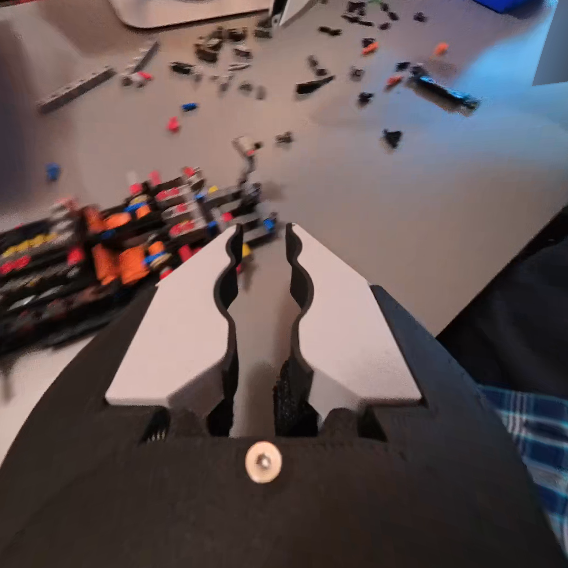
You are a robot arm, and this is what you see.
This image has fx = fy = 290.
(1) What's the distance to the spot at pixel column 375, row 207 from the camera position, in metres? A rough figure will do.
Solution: 0.26 metres
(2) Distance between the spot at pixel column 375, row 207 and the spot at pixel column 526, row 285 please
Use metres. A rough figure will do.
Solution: 0.13 metres
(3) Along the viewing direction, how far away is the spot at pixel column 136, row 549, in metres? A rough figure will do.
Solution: 0.04 metres
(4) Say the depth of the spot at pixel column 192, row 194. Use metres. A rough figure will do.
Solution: 0.20 metres
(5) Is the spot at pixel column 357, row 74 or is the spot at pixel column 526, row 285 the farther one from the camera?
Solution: the spot at pixel column 357, row 74
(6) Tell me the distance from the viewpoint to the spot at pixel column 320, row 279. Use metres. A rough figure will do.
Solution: 0.10 metres
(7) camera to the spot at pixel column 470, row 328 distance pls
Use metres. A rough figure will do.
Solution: 0.24 metres
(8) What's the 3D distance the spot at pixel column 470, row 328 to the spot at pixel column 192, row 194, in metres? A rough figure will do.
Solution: 0.23 metres
